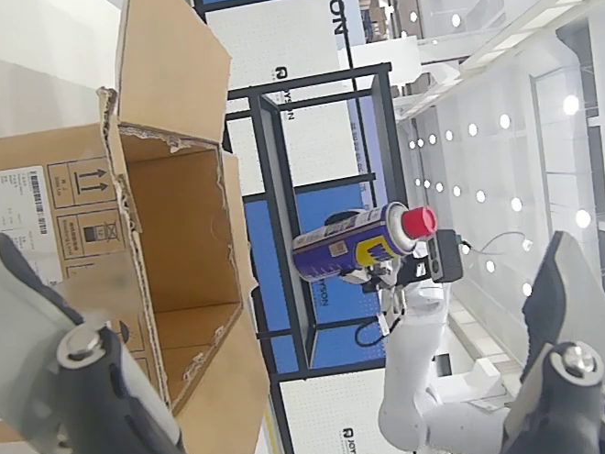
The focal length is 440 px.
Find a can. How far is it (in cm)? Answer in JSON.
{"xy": [387, 232], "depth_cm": 49.9}
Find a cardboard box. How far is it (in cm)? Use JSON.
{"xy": [126, 209], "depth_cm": 31.1}
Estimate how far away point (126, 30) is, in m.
0.31
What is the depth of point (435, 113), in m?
6.70
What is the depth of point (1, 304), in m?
0.09
